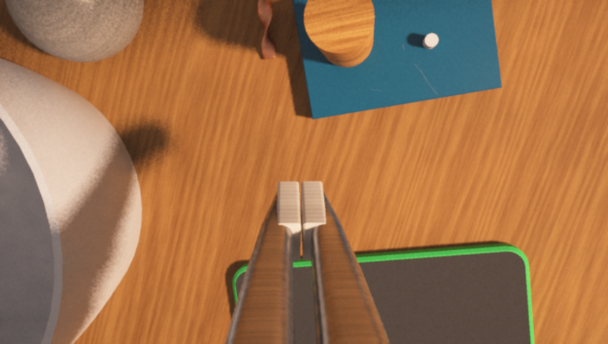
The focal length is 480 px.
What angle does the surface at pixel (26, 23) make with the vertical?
52°.
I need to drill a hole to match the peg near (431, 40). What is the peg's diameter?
0.6 cm.
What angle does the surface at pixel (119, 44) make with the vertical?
2°.
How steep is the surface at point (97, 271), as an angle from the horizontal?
84°.
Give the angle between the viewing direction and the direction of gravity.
11°.
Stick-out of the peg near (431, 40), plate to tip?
0.9 cm.
